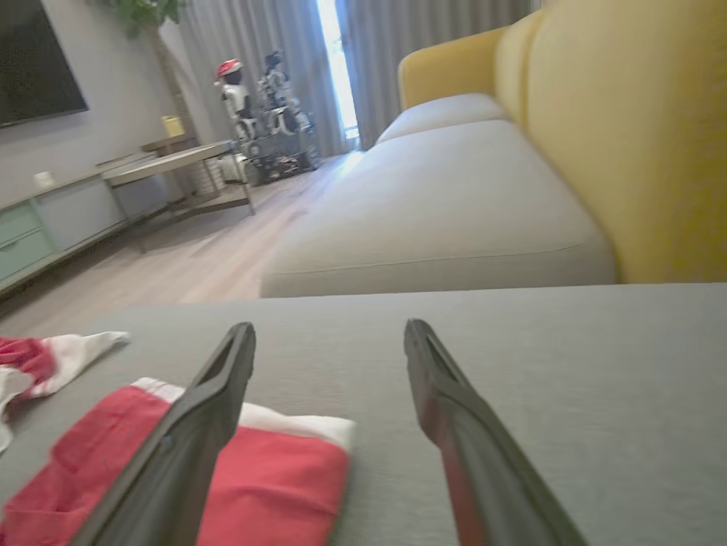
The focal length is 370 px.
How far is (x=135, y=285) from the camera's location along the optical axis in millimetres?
1691

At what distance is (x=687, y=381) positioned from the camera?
0.784 feet

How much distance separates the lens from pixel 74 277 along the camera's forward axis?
2029 millimetres

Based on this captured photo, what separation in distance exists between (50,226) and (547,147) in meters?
2.395

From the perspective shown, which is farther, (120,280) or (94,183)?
(94,183)

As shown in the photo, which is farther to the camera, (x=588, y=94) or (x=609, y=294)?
(x=588, y=94)

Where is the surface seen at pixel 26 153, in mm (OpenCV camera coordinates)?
(-2052, -740, 2085)

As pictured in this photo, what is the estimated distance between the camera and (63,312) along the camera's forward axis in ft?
5.211

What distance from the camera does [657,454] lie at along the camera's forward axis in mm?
198

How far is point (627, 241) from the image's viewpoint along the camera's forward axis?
1.776 ft

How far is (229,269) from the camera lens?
163.9 cm

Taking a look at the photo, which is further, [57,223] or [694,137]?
[57,223]

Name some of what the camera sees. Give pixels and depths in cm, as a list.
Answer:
- garment (263, 478): 17.9 cm

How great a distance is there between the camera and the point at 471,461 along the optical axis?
67 mm

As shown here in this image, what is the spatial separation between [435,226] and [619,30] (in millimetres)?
361

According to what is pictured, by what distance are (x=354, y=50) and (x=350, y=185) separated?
9.958ft

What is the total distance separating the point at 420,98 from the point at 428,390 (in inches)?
116.65

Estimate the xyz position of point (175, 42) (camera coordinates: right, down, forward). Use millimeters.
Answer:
(-1723, -2121, 3378)
